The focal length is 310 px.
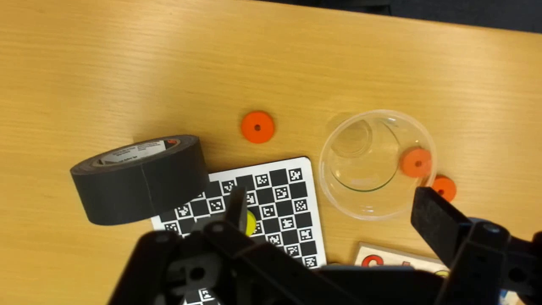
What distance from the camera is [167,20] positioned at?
1.097 feet

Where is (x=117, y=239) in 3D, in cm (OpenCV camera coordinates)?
(-20.2, 11.2, 40.7)

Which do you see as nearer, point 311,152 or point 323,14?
point 323,14

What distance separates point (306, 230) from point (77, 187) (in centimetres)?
24.9

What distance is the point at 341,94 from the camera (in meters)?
0.346

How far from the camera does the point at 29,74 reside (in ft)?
1.172

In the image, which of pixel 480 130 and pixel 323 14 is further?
pixel 480 130

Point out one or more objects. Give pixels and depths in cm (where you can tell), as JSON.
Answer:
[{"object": "black tape roll", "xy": [142, 182], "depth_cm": 24.6}, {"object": "checkered board", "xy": [292, 166], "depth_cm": 36.2}, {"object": "transparent cup", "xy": [377, 169]}]

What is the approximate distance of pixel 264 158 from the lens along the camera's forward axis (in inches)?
14.53

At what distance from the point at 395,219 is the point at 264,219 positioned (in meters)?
0.162

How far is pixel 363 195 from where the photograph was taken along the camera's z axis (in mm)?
376

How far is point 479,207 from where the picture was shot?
1.227 feet

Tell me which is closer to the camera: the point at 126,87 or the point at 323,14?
the point at 323,14

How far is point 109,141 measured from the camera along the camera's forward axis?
373 mm

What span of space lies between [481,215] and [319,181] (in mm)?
201

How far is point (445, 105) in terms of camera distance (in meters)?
0.344

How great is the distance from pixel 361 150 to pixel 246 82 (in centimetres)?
15.4

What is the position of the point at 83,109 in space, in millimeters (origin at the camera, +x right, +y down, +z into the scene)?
(-221, -53, 364)
